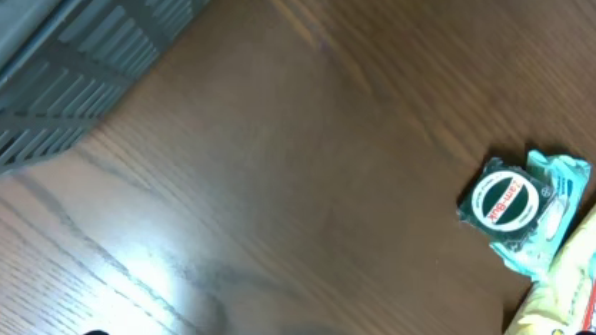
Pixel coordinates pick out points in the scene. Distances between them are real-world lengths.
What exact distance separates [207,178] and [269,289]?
0.370ft

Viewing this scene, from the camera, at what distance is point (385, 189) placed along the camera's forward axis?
0.42 meters

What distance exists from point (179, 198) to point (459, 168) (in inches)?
10.02

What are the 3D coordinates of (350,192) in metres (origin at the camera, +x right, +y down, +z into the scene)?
(0.048, 0.023, 0.418)

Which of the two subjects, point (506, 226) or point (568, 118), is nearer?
point (506, 226)

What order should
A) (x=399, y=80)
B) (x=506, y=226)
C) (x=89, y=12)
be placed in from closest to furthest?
(x=89, y=12) → (x=506, y=226) → (x=399, y=80)

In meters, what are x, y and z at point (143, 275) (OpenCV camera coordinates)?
(-0.132, 0.093, 0.405)

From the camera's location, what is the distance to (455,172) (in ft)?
1.40

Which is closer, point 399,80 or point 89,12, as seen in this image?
point 89,12

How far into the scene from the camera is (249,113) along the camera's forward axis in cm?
40.7

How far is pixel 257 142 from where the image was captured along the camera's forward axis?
0.41m

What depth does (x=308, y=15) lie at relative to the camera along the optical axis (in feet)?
1.34

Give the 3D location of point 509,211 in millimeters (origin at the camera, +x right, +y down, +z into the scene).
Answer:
(184, 38, 388)

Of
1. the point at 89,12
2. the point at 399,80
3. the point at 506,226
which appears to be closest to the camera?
the point at 89,12

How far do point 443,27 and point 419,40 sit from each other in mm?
26

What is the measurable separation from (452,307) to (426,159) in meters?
0.14

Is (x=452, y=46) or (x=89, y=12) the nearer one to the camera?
(x=89, y=12)

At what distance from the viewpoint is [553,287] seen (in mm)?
407

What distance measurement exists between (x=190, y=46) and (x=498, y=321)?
383 millimetres

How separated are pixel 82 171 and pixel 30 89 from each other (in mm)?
208

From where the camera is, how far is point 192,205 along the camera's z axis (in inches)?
16.00

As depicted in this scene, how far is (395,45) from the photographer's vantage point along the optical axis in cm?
41.7

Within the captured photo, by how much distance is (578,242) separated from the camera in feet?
1.33
